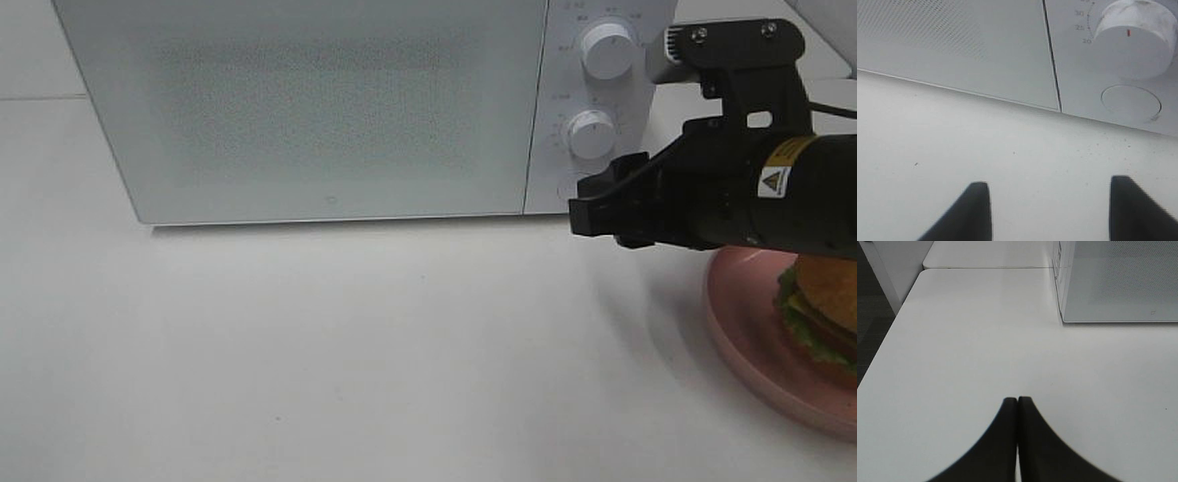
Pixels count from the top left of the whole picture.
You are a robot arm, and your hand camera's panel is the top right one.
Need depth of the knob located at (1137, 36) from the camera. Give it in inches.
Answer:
6.2
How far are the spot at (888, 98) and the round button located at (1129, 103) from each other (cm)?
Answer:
19.1
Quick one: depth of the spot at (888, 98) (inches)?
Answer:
12.5
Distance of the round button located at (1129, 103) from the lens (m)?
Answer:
0.226
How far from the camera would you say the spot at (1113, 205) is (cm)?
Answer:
11.1
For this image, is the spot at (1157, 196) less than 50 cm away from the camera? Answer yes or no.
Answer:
Yes
